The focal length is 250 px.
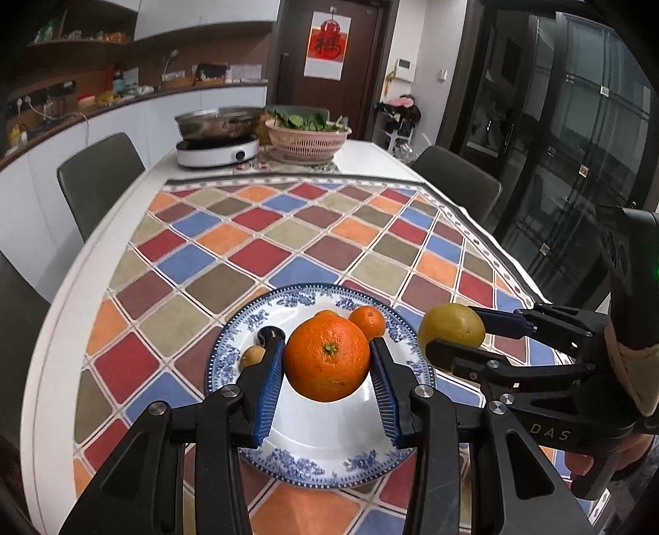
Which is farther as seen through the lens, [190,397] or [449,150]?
[449,150]

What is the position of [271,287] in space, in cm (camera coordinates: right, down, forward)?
(-6.7, 0.9, 30.3)

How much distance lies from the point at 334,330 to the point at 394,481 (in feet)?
0.545

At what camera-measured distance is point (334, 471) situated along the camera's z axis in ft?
0.507

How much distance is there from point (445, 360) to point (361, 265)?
9.29 inches

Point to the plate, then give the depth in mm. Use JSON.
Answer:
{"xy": [230, 350], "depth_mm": 221}

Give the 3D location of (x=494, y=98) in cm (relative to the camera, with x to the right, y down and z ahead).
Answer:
(168.7, -182.0, 161.8)

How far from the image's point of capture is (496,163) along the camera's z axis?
1.230 meters

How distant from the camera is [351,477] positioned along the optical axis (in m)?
0.151

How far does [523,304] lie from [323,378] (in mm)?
434

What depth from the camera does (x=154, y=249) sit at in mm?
322

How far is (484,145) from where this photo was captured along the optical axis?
6.656 ft

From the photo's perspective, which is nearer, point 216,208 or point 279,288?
point 279,288

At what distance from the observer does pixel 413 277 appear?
35.3 centimetres

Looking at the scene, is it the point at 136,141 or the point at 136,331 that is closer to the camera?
the point at 136,331

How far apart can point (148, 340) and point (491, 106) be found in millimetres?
2994

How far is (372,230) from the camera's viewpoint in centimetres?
43.2

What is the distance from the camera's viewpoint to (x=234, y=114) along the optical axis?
1.597 feet
